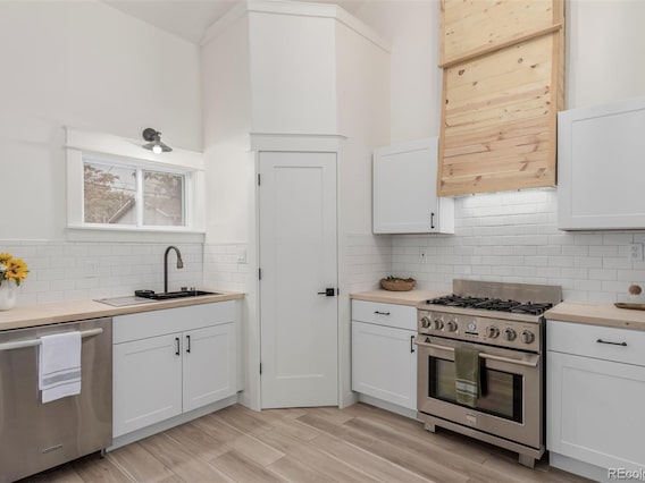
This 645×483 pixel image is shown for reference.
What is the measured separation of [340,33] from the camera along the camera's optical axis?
338 cm

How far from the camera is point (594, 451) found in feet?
7.46

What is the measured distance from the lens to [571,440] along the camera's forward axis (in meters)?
2.35

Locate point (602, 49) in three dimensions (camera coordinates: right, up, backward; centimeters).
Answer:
(199, 137, -283)

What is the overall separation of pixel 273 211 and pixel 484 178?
1.68m

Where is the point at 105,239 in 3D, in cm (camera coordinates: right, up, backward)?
(-177, 1, -318)

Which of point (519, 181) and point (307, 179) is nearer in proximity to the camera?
point (519, 181)

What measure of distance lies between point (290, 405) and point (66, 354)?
174 centimetres

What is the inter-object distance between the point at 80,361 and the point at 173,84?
2560mm

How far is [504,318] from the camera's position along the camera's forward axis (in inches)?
100

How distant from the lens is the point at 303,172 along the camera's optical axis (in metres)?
3.32

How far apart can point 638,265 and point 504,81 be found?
1.59 meters

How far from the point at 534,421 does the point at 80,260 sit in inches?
133

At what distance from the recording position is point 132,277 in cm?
334

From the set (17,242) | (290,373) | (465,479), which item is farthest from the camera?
(290,373)

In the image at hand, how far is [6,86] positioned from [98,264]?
1394 mm

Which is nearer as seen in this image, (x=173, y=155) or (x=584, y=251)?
(x=584, y=251)

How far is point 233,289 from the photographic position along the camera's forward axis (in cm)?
352

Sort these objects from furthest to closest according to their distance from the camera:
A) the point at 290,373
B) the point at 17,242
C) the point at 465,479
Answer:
the point at 290,373, the point at 17,242, the point at 465,479

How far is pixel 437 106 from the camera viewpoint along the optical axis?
3659mm

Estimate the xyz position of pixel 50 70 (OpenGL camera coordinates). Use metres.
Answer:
(-2.04, 1.28, -2.93)

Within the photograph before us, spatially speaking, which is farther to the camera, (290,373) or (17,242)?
(290,373)

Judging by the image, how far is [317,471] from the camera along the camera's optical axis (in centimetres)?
241
